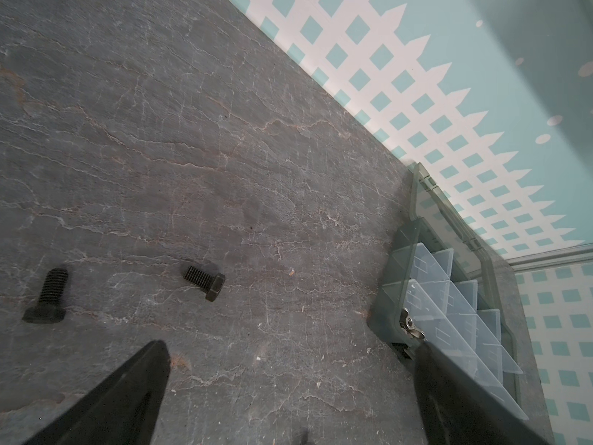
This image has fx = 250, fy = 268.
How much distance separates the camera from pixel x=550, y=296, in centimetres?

69.8 centimetres

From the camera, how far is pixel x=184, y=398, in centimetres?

19.8 centimetres

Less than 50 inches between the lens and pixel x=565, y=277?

yes

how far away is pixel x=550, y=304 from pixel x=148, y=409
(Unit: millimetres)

957 millimetres

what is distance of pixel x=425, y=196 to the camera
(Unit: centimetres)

55.6 centimetres

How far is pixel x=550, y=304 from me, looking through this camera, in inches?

27.2 inches

